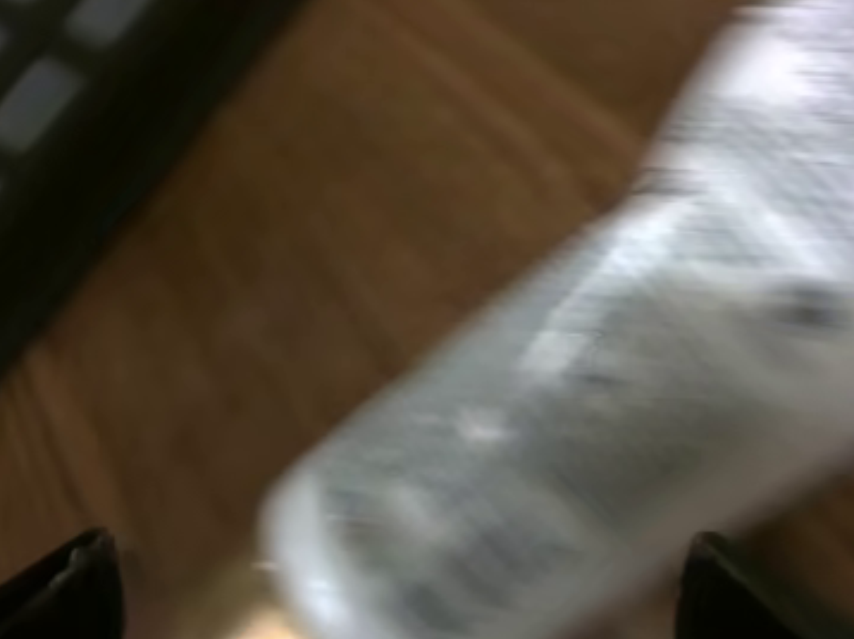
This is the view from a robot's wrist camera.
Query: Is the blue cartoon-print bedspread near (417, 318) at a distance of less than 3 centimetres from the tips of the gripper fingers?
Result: no blue cartoon-print bedspread in this image
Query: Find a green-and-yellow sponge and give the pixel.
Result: not in the image
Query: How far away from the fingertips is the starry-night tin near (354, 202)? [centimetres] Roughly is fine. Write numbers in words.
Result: no starry-night tin in this image
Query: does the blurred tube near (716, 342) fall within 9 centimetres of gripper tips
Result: yep
